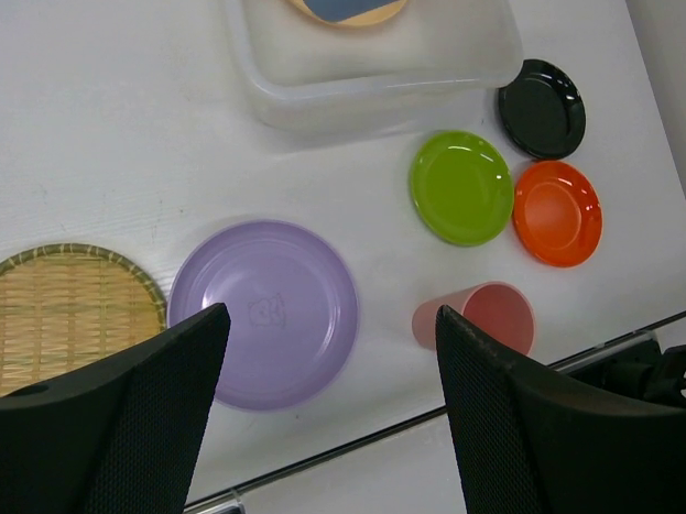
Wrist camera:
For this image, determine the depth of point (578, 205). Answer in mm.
618 millimetres.
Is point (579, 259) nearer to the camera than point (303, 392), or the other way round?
Point (303, 392).
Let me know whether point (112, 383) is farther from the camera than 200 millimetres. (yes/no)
No.
